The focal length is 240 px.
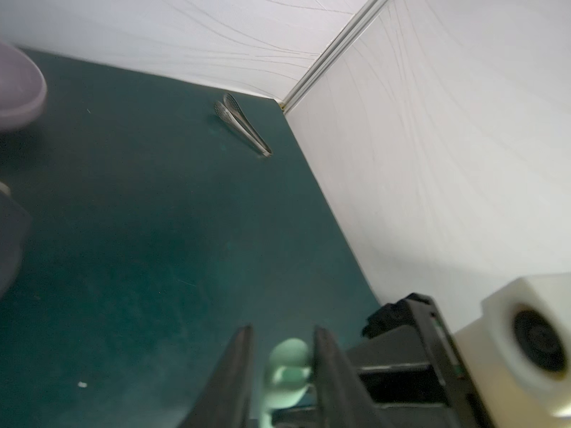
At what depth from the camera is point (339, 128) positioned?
721 mm

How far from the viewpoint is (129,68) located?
0.47 meters

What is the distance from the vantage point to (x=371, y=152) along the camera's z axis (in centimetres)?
67.3

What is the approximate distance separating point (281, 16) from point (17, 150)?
1.718 ft

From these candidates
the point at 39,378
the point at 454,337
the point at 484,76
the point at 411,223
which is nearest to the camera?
the point at 454,337

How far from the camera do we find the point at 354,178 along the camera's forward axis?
2.350 feet

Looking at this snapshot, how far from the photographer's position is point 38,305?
0.874ft

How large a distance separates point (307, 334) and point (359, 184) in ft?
1.37

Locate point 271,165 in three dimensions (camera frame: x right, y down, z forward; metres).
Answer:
(-0.036, -0.121, 0.629)

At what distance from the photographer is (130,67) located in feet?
1.55

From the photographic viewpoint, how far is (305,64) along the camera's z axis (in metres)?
0.70

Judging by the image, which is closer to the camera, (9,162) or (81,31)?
(9,162)

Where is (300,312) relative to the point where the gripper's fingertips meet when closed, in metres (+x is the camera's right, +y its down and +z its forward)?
(0.031, 0.140, 0.399)

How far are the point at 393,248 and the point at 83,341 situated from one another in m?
0.67

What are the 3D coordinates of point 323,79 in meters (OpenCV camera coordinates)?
(0.117, -0.388, 0.729)

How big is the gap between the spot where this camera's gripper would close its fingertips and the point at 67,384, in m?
0.31

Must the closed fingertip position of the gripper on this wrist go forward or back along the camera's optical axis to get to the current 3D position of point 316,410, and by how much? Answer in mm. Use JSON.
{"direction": "back", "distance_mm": 28}

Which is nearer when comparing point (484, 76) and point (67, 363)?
point (67, 363)

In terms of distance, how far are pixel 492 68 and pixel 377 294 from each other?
58.1 cm

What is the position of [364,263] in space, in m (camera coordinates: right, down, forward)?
(0.240, 0.139, 0.741)

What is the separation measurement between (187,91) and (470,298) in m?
0.80

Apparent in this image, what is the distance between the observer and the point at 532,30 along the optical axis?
1.458 feet

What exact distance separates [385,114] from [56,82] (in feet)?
2.23

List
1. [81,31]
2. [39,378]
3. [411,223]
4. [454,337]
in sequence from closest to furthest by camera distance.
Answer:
[454,337]
[39,378]
[81,31]
[411,223]

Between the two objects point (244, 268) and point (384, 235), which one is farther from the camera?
point (384, 235)

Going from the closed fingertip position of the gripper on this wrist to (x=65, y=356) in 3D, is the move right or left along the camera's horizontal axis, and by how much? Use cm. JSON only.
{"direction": "left", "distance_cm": 24.1}

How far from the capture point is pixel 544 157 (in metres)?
0.46
